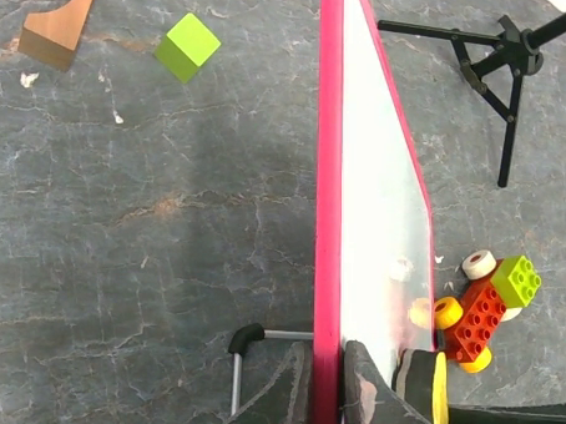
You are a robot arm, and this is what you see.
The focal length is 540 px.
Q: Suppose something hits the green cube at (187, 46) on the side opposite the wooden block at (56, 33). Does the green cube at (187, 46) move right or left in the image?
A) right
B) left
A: B)
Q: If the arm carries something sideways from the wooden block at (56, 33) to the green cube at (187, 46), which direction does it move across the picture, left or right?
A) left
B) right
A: B)
